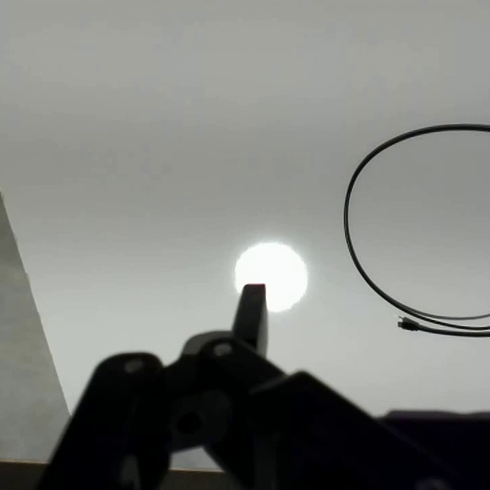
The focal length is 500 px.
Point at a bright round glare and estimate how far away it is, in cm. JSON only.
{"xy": [280, 268], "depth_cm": 56.6}
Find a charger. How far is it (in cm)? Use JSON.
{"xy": [463, 127], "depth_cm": 48.3}
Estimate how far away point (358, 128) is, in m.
0.49
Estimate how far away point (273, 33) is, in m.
0.45
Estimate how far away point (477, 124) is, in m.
0.48
